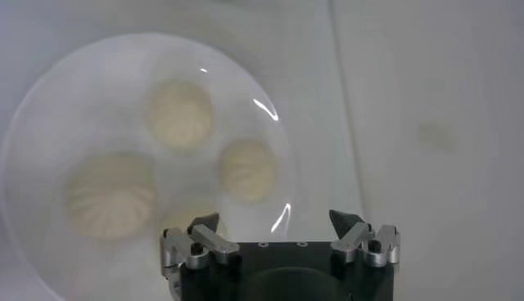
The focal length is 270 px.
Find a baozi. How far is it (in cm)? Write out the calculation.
Location: (179, 110)
Edges: (172, 148), (189, 81)
Apparent size = √((189 - 172)² + (148 - 81)²) = 69 px
Real size ≈ 8.6 cm
Distance = focal length × real size / apparent size = 270 × 8.6 / 69 = 33.7 cm
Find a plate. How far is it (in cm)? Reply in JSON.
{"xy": [48, 106], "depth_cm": 23.9}
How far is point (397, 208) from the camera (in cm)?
48.1
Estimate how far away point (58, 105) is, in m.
0.245
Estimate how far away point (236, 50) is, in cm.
39.7
